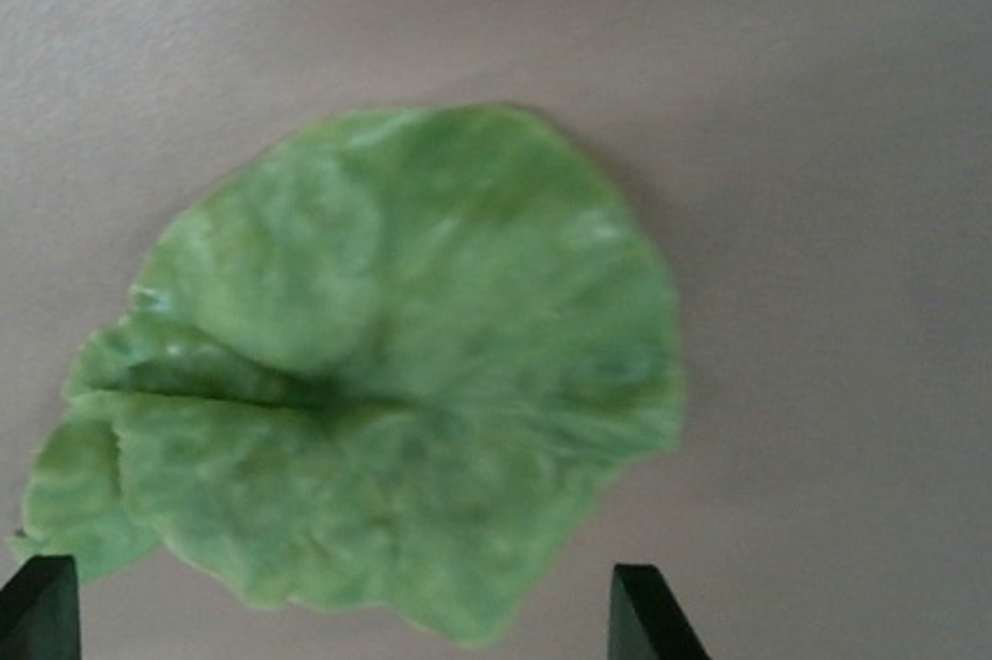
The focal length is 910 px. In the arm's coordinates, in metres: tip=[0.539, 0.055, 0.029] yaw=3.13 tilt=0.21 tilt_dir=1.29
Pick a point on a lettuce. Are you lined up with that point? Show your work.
Lettuce: pixel (376, 397)
Where the gripper would land: (359, 536)
Gap right in the picture ≈ 0.004 m
Gap up in the picture ≈ 0.028 m
Picture right, in the arm's axes = (cos(yaw), sin(yaw)) = (cos(3.13), sin(3.13)) = (-1.000, 0.012)
Picture up, in the arm's axes = (-sin(yaw), cos(yaw)) = (-0.012, -1.000)
Move = gap right × picture right + gap up × picture up = 0.004 × (-1.000, 0.012) + 0.028 × (-0.012, -1.000) = (-0.004, -0.028) m
Goal = tip + move = (0.539, 0.055) + (-0.004, -0.028) = (0.535, 0.027) m
Length of the move = √((-0.004)² + (-0.028)²) = 0.028 m
Lined up (within 0.02 m)? 0.028 ≥ 0.02, so no
